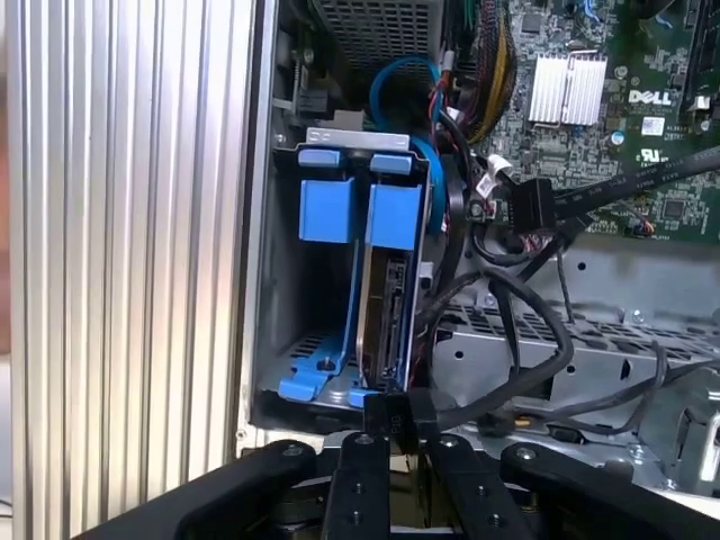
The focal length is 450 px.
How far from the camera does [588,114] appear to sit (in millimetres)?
289

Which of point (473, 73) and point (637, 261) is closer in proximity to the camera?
point (473, 73)

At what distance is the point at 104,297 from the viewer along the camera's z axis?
0.38 meters

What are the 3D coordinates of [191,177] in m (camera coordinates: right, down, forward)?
(-0.137, -0.079, 0.358)

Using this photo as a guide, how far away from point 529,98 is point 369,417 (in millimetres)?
256

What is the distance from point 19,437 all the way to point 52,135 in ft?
0.91

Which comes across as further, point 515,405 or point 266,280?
point 515,405

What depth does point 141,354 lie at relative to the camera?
382 millimetres

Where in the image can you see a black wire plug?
(395, 407)

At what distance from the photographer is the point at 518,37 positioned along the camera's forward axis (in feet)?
0.97

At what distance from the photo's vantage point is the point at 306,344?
27.2 cm

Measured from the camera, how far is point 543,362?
0.789ft

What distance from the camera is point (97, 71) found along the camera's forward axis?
359 millimetres

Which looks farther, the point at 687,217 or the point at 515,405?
the point at 687,217

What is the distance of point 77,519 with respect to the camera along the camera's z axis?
16.29 inches

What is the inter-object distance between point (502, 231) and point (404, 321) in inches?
6.02

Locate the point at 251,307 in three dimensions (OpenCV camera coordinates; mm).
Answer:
(-47, 14, 189)

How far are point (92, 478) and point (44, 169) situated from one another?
0.28 metres
